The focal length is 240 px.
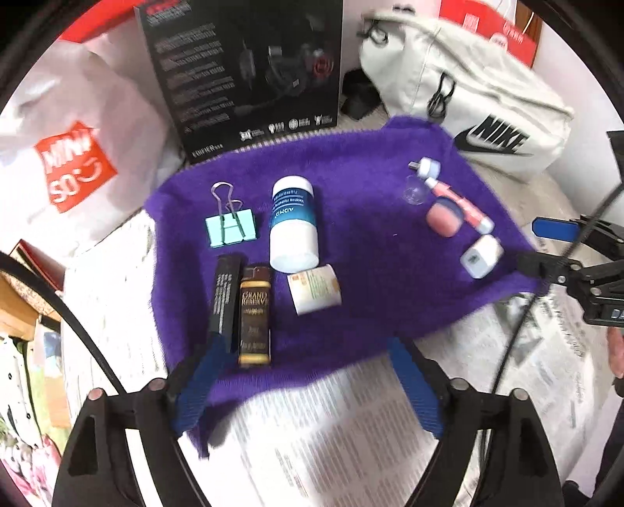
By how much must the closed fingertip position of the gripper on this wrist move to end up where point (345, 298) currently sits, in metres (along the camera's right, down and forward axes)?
(0.029, -0.013, 0.051)

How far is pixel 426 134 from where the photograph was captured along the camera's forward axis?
0.775 ft

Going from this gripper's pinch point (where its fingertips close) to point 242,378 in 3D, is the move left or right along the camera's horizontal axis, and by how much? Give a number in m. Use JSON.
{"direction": "left", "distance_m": 0.039}

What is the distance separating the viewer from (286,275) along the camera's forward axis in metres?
0.190

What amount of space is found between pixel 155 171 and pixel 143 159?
0.105 feet

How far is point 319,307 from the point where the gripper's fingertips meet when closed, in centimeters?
3.3

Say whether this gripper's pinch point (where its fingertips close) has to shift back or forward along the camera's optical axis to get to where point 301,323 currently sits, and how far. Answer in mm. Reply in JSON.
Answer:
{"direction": "forward", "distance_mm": 43}

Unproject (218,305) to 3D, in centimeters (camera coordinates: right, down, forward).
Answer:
(-6.8, 2.6, 17.0)

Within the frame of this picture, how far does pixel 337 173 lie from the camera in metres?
0.242

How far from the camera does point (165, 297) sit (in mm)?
153

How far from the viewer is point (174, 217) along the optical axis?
193 mm

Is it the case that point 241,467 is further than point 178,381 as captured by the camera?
Yes

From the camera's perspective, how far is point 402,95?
228mm

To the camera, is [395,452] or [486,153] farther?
[486,153]

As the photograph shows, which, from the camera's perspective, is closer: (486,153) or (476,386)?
(476,386)

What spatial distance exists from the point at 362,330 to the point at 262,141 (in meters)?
0.262

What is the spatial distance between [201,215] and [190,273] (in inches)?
2.56

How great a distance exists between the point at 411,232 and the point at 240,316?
0.166 meters

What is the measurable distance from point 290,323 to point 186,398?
11.2 centimetres

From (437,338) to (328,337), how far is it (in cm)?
9.0

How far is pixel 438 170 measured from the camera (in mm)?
224

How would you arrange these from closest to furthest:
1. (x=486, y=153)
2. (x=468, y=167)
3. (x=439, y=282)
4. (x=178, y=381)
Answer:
(x=178, y=381) → (x=439, y=282) → (x=468, y=167) → (x=486, y=153)

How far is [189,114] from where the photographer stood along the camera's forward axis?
0.673 ft

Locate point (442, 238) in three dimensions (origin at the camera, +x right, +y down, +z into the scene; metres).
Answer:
(0.130, -0.032, 0.204)

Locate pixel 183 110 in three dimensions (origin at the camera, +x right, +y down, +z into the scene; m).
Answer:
(-0.140, -0.181, 0.197)

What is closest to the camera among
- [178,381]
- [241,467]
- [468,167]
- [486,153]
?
[178,381]

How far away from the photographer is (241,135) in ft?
0.852
